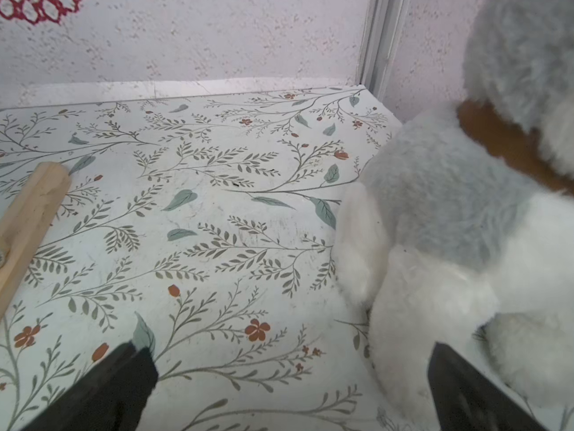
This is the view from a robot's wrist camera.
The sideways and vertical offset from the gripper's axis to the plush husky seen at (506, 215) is 3.3 inches to the right and 1.2 inches up.
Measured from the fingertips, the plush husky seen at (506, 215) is 3.7 inches away.
